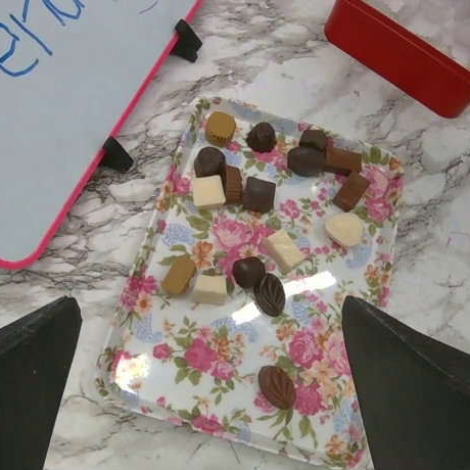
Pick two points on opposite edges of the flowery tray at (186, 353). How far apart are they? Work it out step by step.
True size ≈ 24.1 cm
Opposite edges: (221, 437), (301, 177)
Size in pixels = √((301 - 221)² + (437 - 177)²) = 272 px
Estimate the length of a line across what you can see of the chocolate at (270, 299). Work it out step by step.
True size ≈ 3.4 cm
Opposite edges: (270, 274), (270, 316)
Size in pixels = 316 - 274 = 42 px
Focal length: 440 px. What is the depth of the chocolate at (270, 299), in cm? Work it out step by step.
Depth = focal length × true size / size in pixels = 440 × 3.4 / 42 = 35.6 cm
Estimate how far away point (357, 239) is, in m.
0.394
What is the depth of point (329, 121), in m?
0.461
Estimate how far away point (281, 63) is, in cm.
47.8
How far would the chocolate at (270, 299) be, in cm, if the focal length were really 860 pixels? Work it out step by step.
Depth = focal length × true size / size in pixels = 860 × 3.4 / 42 = 69.6 cm
